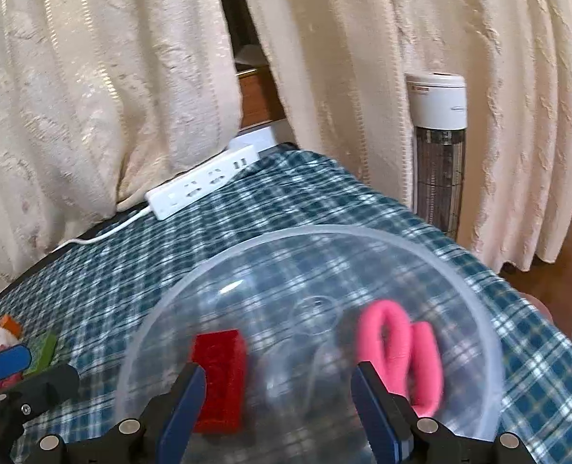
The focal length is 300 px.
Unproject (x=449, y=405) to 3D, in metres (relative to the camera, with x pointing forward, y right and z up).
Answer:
(0.125, 0.092, -0.090)

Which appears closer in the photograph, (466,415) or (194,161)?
(466,415)

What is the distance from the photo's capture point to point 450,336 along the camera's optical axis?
0.527ft

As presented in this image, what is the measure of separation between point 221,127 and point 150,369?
349 mm

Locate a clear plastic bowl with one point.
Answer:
(427, 288)

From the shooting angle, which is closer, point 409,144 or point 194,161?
point 194,161

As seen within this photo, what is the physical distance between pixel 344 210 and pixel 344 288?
11.4cm

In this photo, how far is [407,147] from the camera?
1.515ft

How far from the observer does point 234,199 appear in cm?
40.5

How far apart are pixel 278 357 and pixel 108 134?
0.44m

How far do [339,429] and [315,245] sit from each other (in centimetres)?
16.1

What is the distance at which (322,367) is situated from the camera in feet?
0.56

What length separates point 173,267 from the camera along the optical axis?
30.3cm

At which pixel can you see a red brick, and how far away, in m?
(221,375), 0.156 m

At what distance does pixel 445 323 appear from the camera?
169mm

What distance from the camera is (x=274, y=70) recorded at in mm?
458

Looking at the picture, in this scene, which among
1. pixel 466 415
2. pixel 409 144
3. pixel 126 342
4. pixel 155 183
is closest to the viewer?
pixel 466 415

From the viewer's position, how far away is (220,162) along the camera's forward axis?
453 mm

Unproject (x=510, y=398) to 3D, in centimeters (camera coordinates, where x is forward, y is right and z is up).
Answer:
(11.3, 13.1, -8.6)

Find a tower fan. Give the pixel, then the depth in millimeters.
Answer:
[440, 144], 489 millimeters
